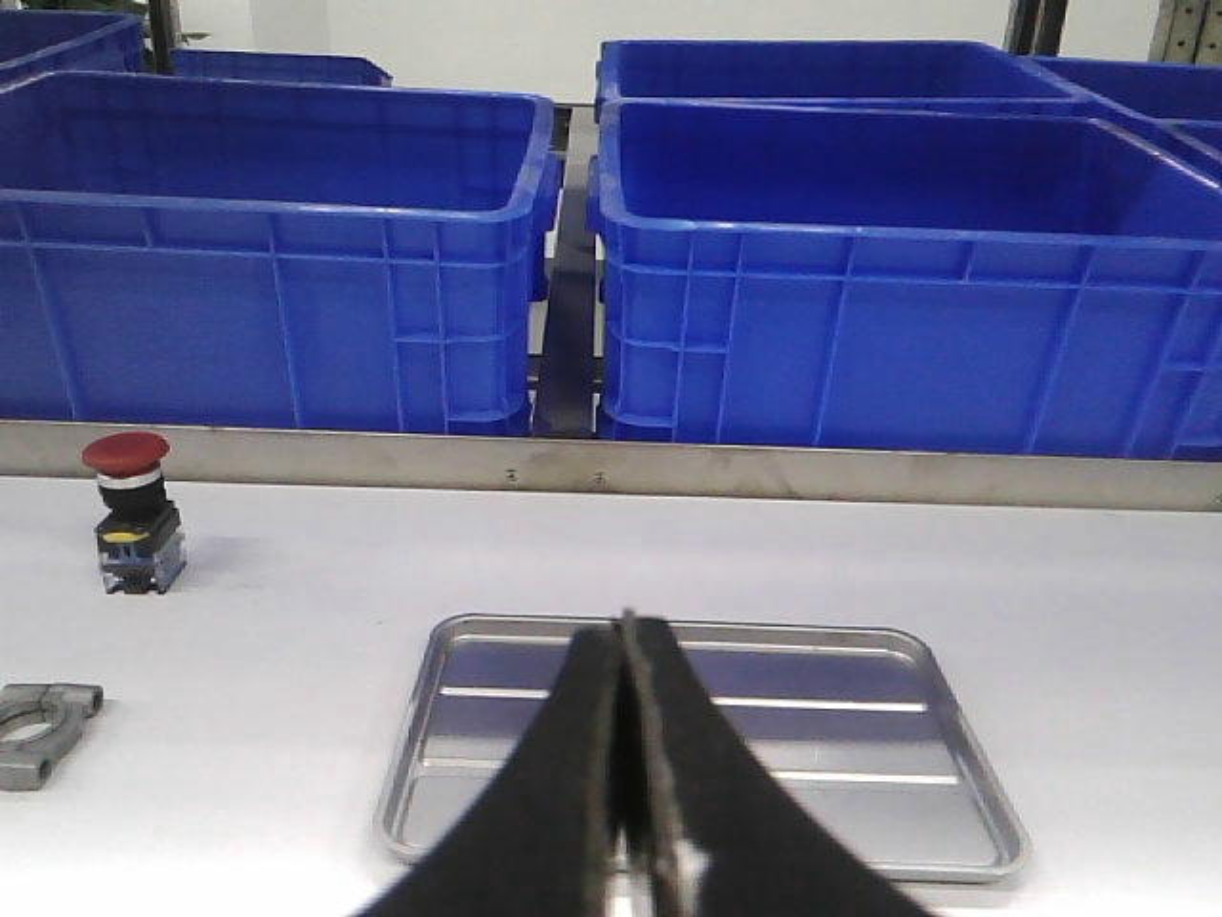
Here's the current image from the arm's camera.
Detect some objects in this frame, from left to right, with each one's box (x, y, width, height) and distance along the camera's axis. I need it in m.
- blue plastic bin: [0, 75, 559, 359], 0.541 m
- blue plastic bin: [0, 10, 145, 76], 1.061 m
- gray metal wrench: [0, 684, 103, 107], 0.357 m
- black cylinder with red top: [82, 432, 103, 162], 0.470 m
- gray metal tray: [378, 615, 649, 268], 0.408 m
- blue plastic bin: [594, 101, 628, 357], 0.547 m
- blue plastic bin: [598, 40, 483, 73], 1.054 m

